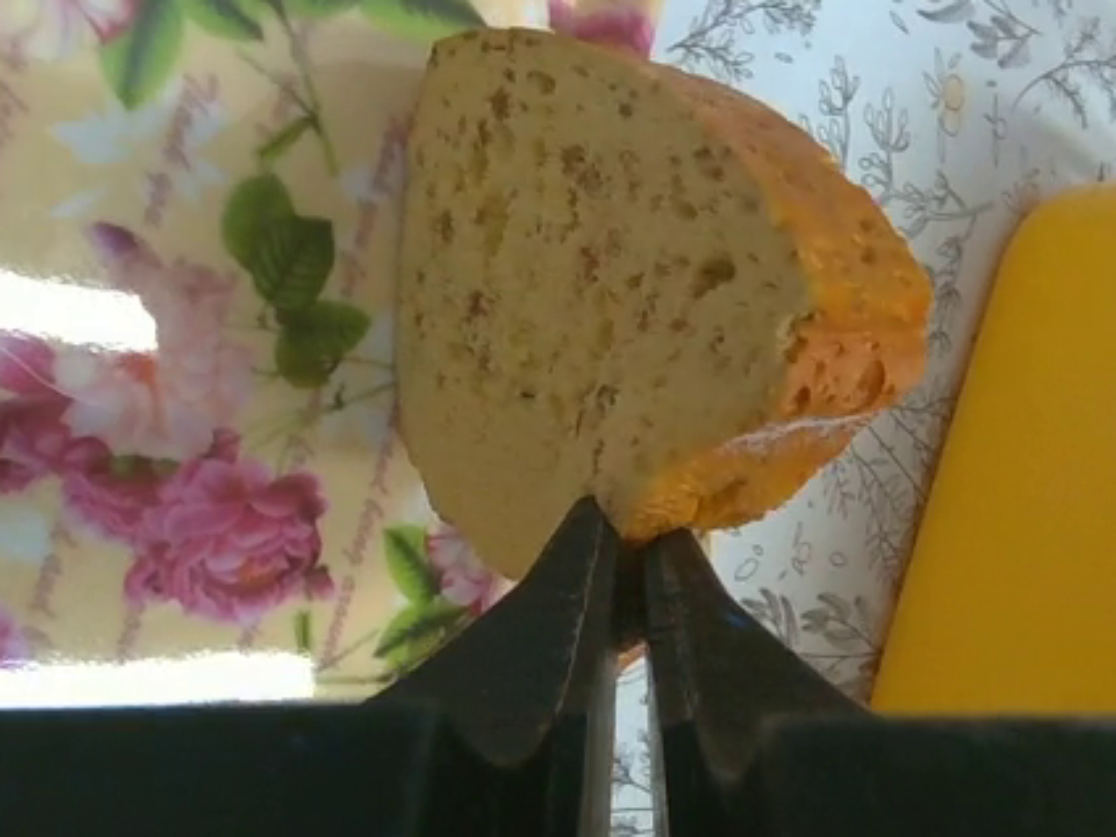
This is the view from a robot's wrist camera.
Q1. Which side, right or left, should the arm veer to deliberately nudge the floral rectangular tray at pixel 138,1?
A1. Left

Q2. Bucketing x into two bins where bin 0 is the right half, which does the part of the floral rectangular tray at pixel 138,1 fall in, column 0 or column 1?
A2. Column 1

